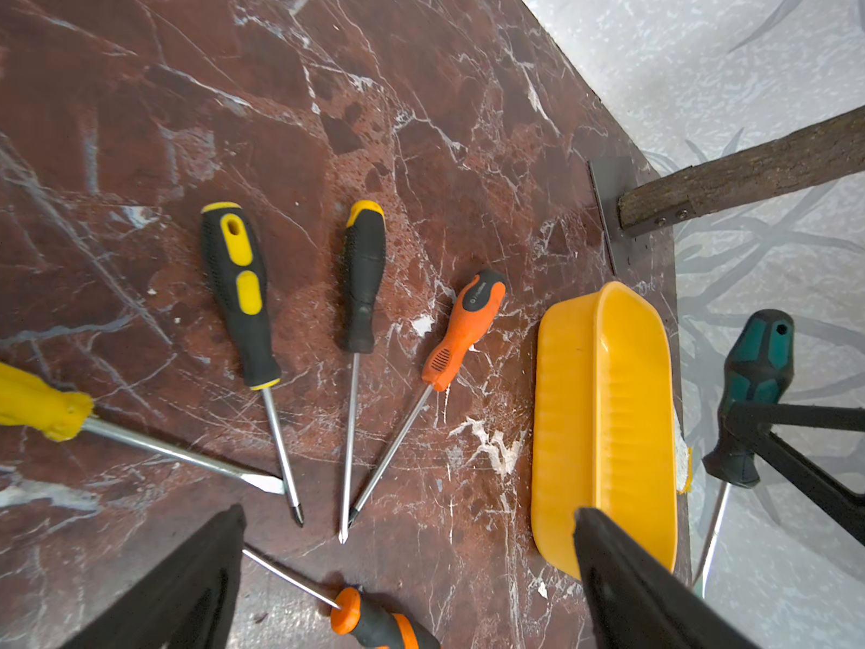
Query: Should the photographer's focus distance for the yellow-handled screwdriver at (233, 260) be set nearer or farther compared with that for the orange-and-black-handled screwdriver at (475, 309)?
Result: Nearer.
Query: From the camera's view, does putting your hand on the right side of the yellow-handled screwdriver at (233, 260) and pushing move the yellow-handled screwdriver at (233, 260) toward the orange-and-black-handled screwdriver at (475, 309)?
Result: No.
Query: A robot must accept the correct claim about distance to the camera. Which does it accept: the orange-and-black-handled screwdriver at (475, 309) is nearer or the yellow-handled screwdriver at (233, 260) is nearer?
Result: The yellow-handled screwdriver is nearer.
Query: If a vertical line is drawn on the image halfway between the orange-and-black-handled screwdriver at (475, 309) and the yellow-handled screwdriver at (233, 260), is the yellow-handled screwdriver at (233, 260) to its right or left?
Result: Left.
